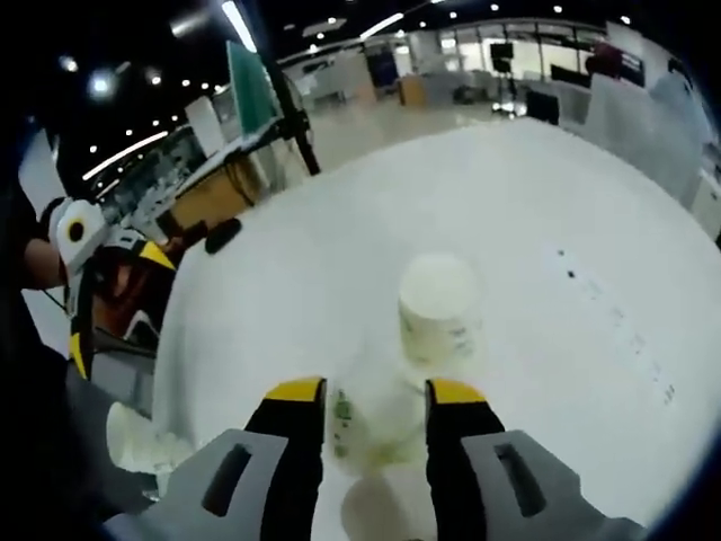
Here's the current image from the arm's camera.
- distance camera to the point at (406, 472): 130 mm
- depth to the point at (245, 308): 284 mm
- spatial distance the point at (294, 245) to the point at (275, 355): 179 mm
